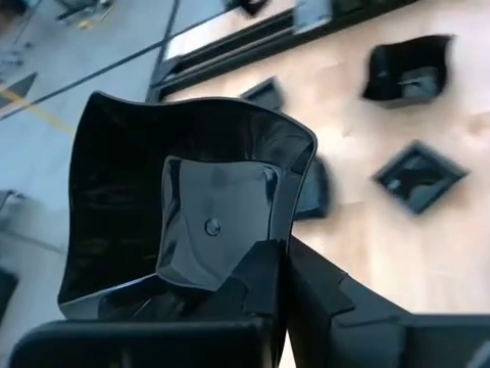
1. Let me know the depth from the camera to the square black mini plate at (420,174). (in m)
About 0.328 m.
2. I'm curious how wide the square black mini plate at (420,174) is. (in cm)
Probably around 6.1 cm.
